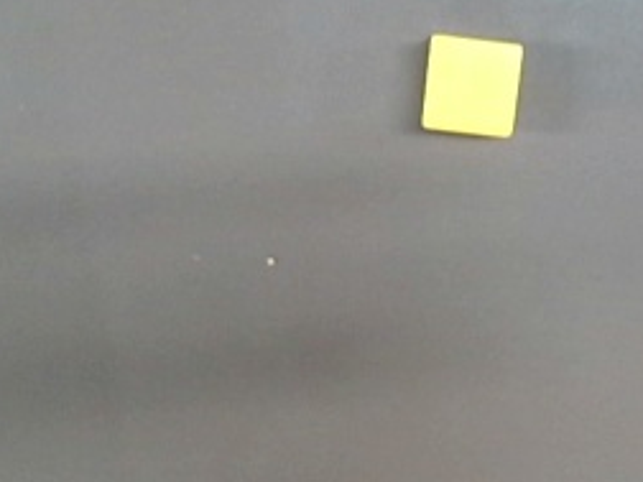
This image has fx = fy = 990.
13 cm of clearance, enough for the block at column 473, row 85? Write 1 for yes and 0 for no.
1
